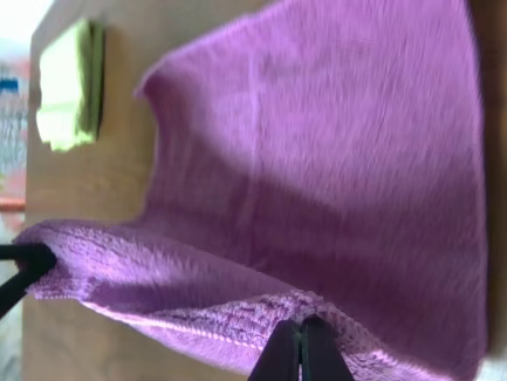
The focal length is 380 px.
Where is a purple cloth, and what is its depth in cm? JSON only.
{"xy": [313, 216], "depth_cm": 21.4}
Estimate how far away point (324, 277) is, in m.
0.207
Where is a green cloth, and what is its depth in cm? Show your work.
Pixel: (68, 116)
Edges: (66, 149), (74, 25)
Span in the image = sqrt((74 - 66)^2 + (149 - 25)^2) = 124 px
Real span: about 15.8 cm
Distance from the camera = focal length * real span / span in the image = 380 * 15.8 / 124 = 48.4 cm
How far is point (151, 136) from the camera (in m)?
0.374
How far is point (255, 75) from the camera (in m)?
0.250
